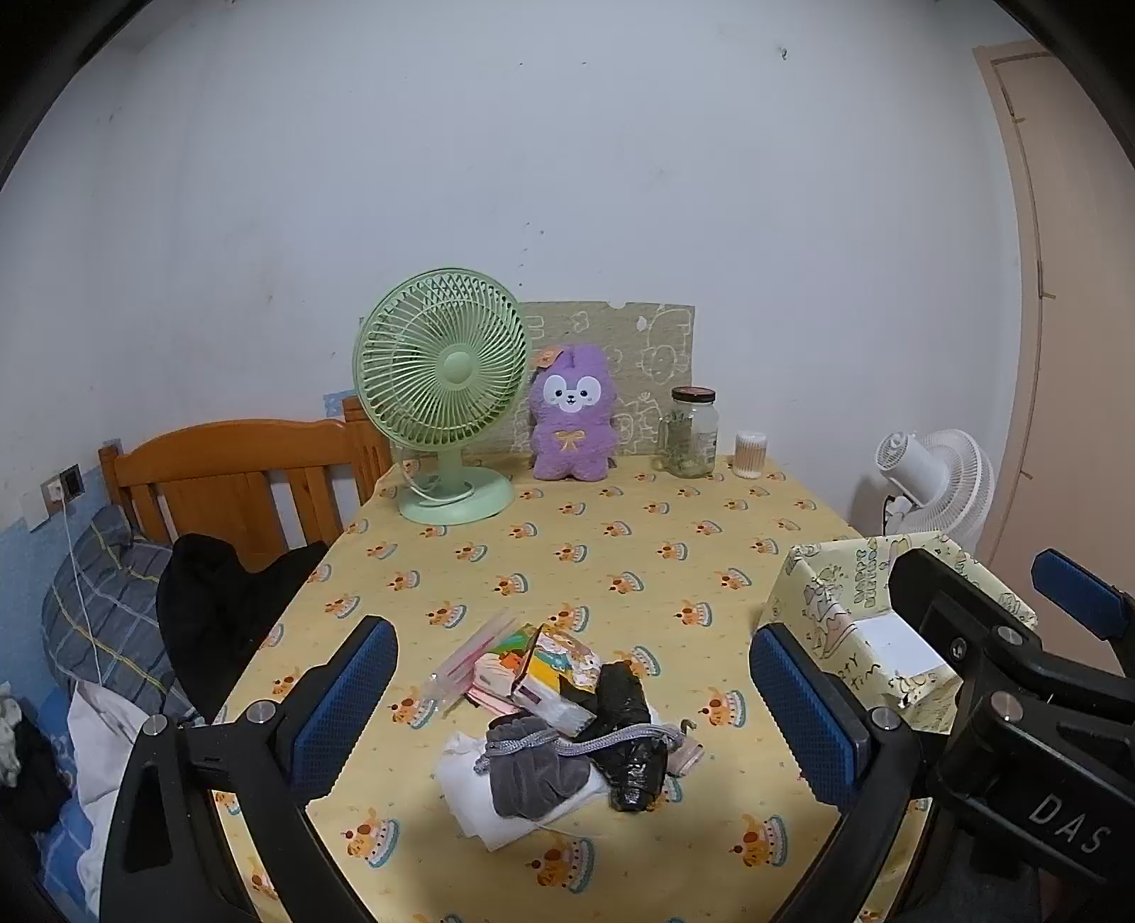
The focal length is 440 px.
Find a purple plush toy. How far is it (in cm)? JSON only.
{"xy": [573, 392], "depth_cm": 67.6}
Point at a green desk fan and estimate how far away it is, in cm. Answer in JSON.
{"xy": [443, 347], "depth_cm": 44.6}
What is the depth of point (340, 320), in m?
0.670
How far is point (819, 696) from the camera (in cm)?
7.4
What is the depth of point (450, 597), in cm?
42.5
